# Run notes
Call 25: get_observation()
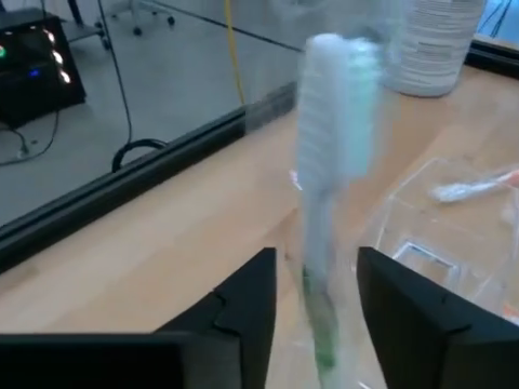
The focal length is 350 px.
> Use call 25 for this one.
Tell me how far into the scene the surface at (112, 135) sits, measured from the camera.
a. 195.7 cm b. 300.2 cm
a
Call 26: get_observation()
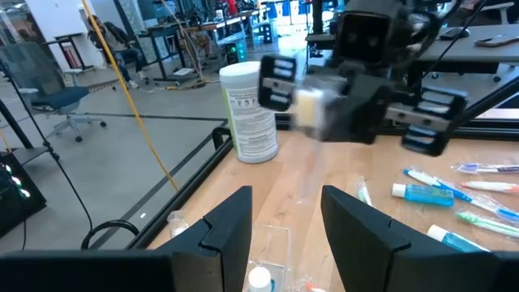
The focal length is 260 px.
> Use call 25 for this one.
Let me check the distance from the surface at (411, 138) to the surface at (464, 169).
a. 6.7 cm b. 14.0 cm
a
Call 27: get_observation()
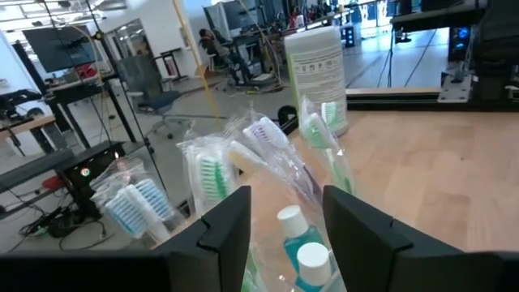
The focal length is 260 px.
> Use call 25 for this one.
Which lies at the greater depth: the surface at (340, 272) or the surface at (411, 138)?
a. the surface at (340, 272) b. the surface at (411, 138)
b
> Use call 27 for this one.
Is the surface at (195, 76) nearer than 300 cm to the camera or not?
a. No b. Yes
a
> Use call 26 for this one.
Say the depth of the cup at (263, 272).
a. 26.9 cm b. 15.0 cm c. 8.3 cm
a
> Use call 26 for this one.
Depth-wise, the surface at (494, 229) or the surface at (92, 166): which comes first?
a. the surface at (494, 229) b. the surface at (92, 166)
a
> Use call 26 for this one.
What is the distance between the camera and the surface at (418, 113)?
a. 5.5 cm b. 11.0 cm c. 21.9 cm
c
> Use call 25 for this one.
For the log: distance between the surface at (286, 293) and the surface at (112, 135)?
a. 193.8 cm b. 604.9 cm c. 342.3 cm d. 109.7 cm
a
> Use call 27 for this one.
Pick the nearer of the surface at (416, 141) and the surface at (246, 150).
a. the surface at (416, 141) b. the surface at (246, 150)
b
